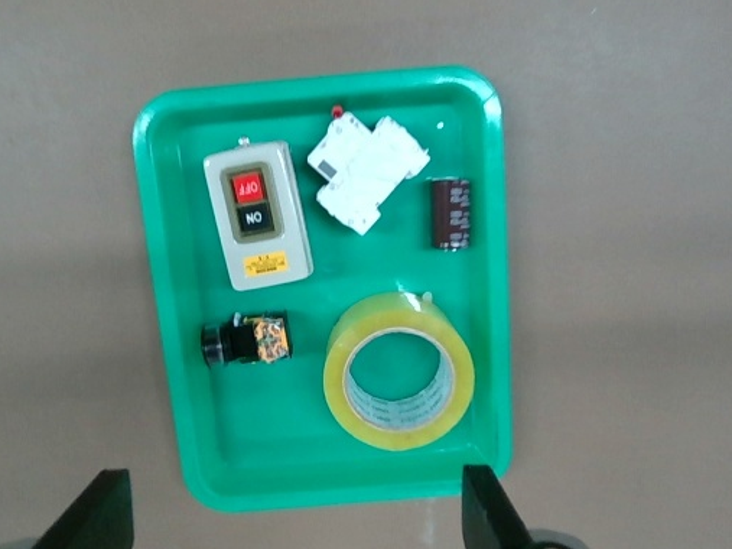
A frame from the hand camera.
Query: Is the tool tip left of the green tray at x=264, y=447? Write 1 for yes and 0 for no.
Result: 0
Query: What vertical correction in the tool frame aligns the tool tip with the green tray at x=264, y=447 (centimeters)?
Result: down 11.8
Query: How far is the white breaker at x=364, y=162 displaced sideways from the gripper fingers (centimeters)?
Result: right 3.0
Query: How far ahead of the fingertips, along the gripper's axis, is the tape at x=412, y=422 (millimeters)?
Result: 255
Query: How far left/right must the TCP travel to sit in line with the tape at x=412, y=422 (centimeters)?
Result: right 6.8
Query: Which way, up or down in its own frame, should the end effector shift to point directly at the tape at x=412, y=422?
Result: down
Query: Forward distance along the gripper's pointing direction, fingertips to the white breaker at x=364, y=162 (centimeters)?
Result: 23.9
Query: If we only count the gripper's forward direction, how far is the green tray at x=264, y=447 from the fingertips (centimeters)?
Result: 30.0
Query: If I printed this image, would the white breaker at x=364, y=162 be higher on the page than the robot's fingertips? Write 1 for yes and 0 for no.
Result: 1
